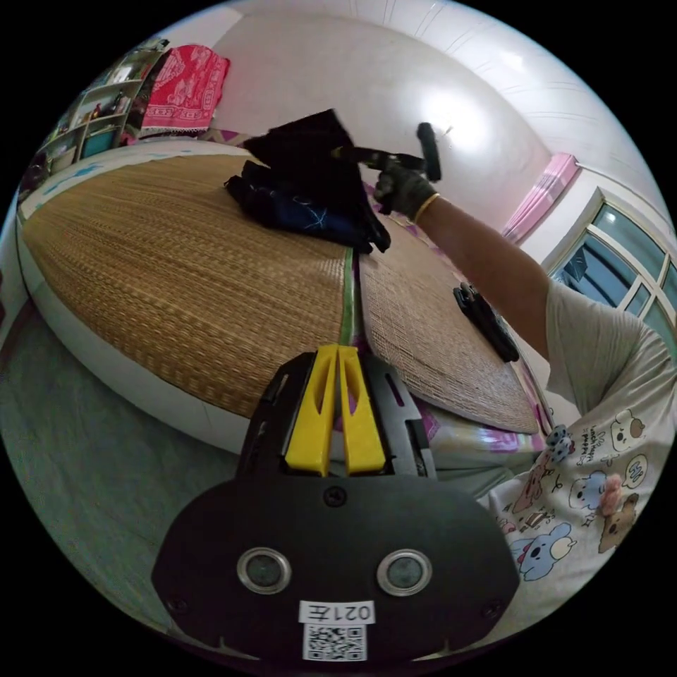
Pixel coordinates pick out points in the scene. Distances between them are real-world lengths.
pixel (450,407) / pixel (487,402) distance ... 22.1 cm
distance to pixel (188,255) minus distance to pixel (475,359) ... -33.2 cm
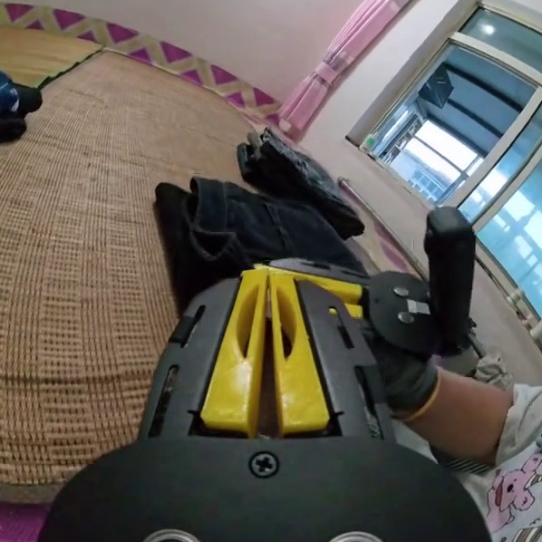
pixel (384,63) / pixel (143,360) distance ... 215.7 cm
